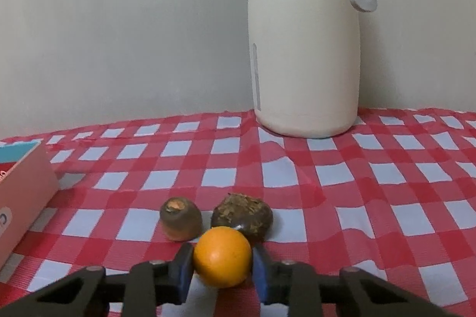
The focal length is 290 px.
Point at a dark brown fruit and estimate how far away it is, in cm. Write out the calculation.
Location: (248, 215)
Opposite edges: (217, 206), (270, 226)
Size in pixels = √((270 - 217)² + (226 - 206)²) = 57 px
Real size ≈ 3.8 cm
Depth = focal length · real size / size in pixels = 290 · 3.8 / 57 = 19.3 cm
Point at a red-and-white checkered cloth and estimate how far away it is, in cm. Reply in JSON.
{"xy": [426, 199], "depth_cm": 19.8}
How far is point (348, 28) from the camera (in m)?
0.24
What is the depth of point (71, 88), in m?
0.44
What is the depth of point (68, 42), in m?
0.40
